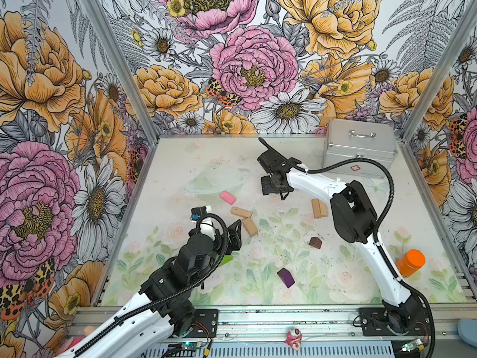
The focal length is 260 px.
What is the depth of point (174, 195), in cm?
103.4
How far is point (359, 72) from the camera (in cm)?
102.8
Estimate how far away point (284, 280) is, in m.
0.814
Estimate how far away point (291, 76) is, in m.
1.041
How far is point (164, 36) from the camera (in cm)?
92.1
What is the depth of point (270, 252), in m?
0.895
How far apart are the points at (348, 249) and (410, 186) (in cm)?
40.5
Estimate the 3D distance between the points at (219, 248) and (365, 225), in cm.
37.3
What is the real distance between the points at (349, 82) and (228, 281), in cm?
85.8
